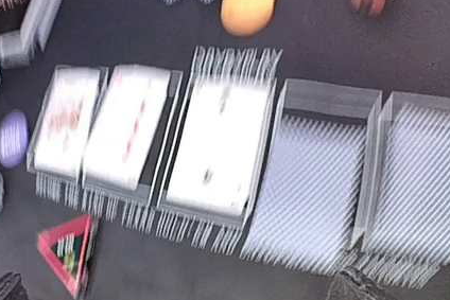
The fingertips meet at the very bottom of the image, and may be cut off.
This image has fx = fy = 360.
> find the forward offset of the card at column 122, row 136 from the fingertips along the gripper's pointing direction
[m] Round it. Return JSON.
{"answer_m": 0.20}
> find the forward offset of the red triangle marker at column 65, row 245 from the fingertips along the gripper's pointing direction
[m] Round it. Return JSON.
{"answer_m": 0.14}
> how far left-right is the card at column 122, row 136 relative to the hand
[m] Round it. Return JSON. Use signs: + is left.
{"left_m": 0.04}
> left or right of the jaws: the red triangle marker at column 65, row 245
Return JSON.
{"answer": "left"}
